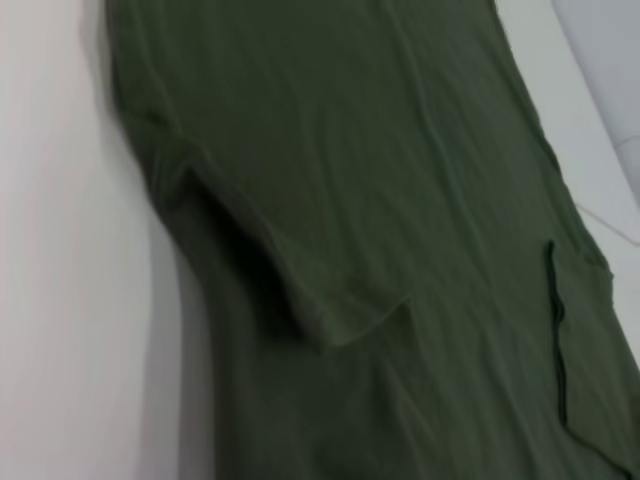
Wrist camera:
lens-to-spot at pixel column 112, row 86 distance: 23.3 cm
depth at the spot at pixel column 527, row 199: 51.5 cm
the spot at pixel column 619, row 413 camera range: 46.0 cm
